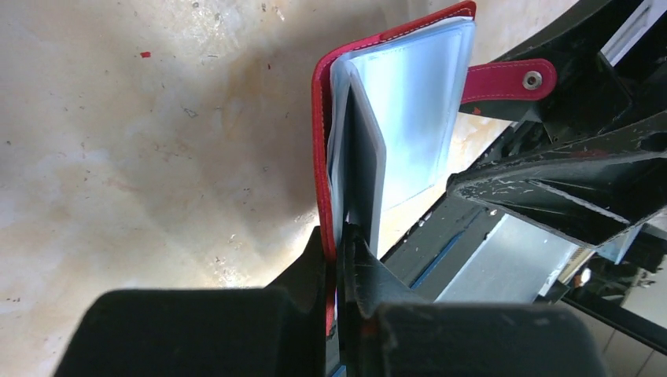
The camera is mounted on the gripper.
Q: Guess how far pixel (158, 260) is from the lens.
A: The depth of pixel (158, 260) is 15.3 cm.
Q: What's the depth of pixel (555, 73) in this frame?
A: Pixel (555, 73) lies at roughly 18.7 cm from the camera.
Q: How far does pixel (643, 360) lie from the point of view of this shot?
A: The camera depth at pixel (643, 360) is 326.6 cm.
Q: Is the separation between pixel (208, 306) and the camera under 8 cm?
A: yes
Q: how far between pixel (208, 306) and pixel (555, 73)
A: The actual distance between pixel (208, 306) and pixel (555, 73) is close to 21.7 cm.
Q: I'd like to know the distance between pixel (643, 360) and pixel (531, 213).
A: The actual distance between pixel (643, 360) and pixel (531, 213) is close to 452.2 cm.
